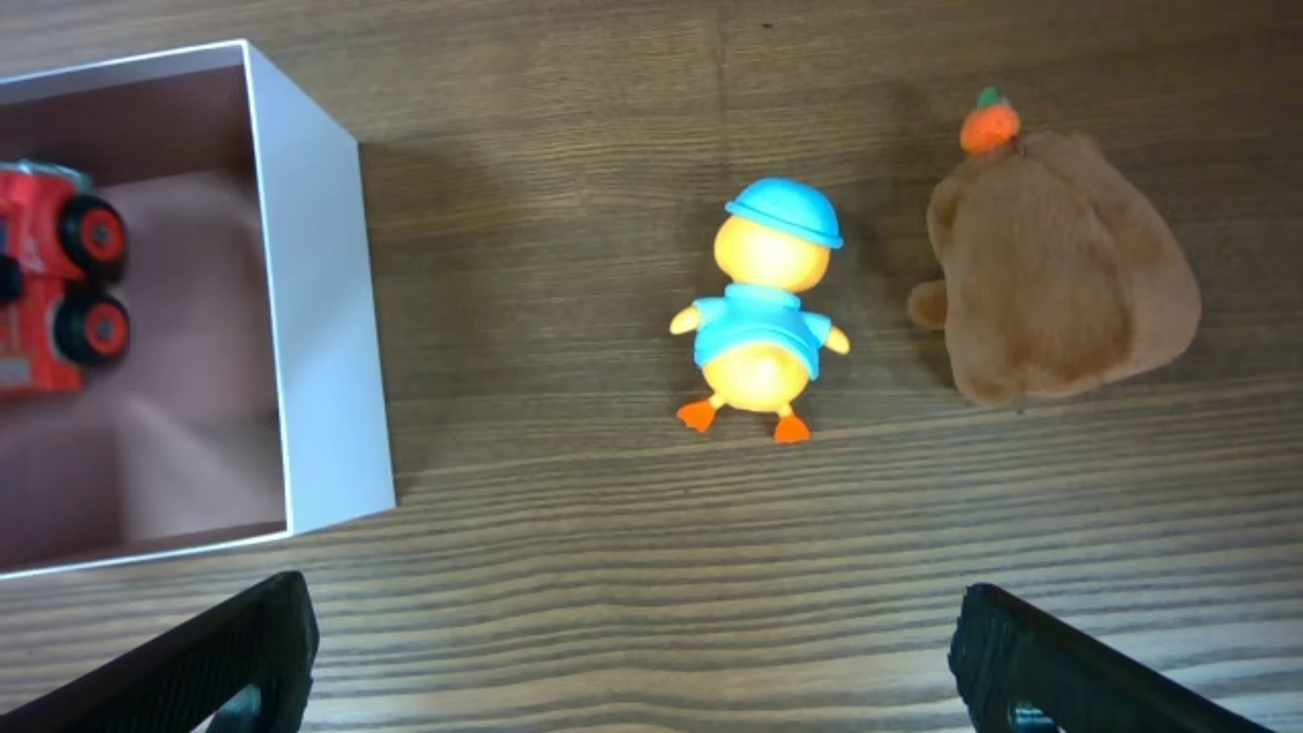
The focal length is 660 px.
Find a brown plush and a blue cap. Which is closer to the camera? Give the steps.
Brown plush: at (1061, 304), depth: about 24.4 cm
Blue cap: at (780, 202), depth: about 28.1 cm
Compare the depths: 24.4 < 28.1
Closer to the camera: brown plush
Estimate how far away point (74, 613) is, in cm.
32.3
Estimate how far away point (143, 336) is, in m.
0.34
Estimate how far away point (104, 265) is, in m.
0.32
